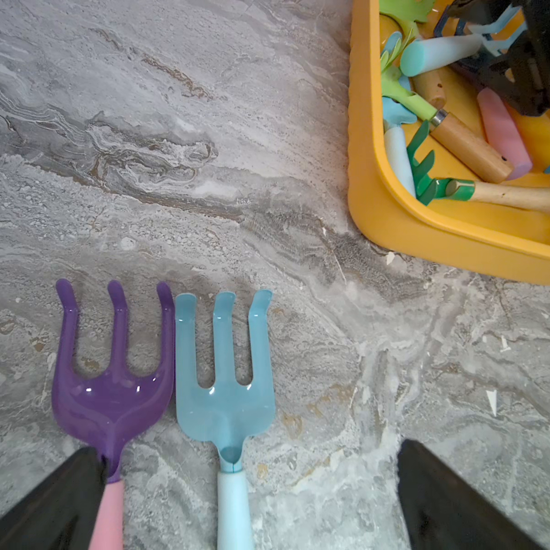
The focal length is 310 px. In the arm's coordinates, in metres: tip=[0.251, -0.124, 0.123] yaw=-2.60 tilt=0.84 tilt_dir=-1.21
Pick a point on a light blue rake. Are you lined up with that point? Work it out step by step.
Light blue rake: pixel (225, 404)
Spot straight below the gripper: (216, 429)
Error right in the picture ≈ 0.006 m
Error up in the picture ≈ 0.013 m
Picture right, in the arm's axes = (cos(yaw), sin(yaw)) = (cos(-2.60), sin(-2.60)) = (-0.857, -0.516)
Picture up, in the arm's axes = (-sin(yaw), cos(yaw)) = (0.516, -0.857)
Move = error right * picture right + error up * picture up = 0.006 * (-0.857, -0.516) + 0.013 * (0.516, -0.857) = (0.002, -0.014) m
Target = tip + move = (0.251, -0.124) + (0.002, -0.014) = (0.253, -0.138) m
Length of the move = sqrt(0.002^2 + (-0.014)^2) = 0.014 m
Lined up (within 0.02 m)? 0.014 < 0.02, so yes
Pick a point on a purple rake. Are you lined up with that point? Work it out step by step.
Purple rake: pixel (111, 404)
Spot straight below the gripper: (216, 429)
Error right in the picture ≈ -0.063 m
Error up in the picture ≈ 0.014 m
Picture right, in the arm's axes = (cos(yaw), sin(yaw)) = (cos(-2.60), sin(-2.60)) = (-0.857, -0.516)
Picture up, in the arm's axes = (-sin(yaw), cos(yaw)) = (0.516, -0.857)
Move = error right * picture right + error up * picture up = -0.063 * (-0.857, -0.516) + 0.014 * (0.516, -0.857) = (0.061, 0.021) m
Target = tip + move = (0.251, -0.124) + (0.061, 0.021) = (0.312, -0.103) m
Length of the move = sqrt(0.061^2 + 0.021^2) = 0.065 m
Lined up (within 0.02 m)? 0.065 >= 0.02, so no
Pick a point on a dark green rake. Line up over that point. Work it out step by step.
Dark green rake: pixel (424, 166)
Spot straight below the gripper: (216, 429)
Error right in the picture ≈ 0.179 m
Error up in the picture ≈ 0.200 m
Picture right, in the arm's axes = (cos(yaw), sin(yaw)) = (cos(-2.60), sin(-2.60)) = (-0.857, -0.516)
Picture up, in the arm's axes = (-sin(yaw), cos(yaw)) = (0.516, -0.857)
Move = error right * picture right + error up * picture up = 0.179 * (-0.857, -0.516) + 0.200 * (0.516, -0.857) = (-0.050, -0.264) m
Target = tip + move = (0.251, -0.124) + (-0.050, -0.264) = (0.201, -0.388) m
Length of the move = sqrt((-0.050)^2 + (-0.264)^2) = 0.269 m
Lined up already (within 0.02 m)? 0.269 >= 0.02, so no
